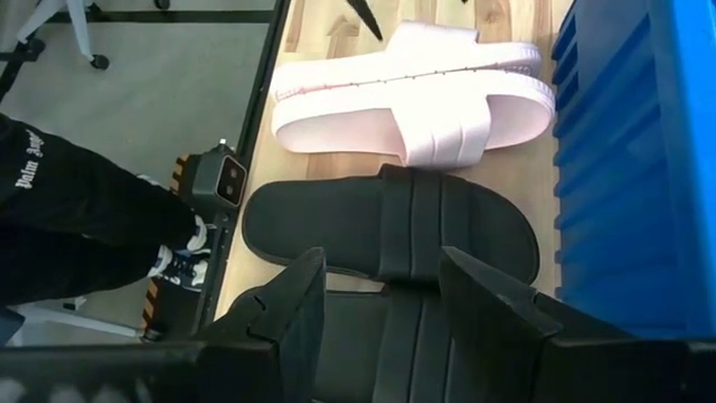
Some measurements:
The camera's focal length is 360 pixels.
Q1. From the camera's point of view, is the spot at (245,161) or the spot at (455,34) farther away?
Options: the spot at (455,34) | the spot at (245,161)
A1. the spot at (245,161)

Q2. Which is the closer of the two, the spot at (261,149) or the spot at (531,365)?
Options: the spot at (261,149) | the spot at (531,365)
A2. the spot at (531,365)

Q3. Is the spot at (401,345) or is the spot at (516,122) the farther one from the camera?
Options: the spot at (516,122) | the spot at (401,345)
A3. the spot at (516,122)

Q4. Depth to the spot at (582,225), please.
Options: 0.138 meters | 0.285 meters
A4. 0.285 meters

